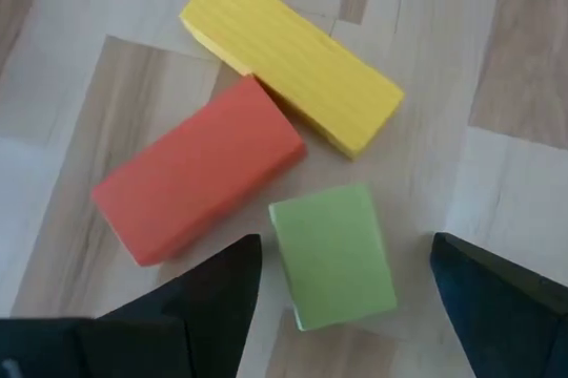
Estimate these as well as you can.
Does nudging the red block at (197, 167) toward the left edge of the picture mean closing in on the light green block at (333, 255) sideways? no
With the camera looking straight north, which compass direction, east or west, leads from the red block at (197, 167) toward the light green block at (333, 255)? east
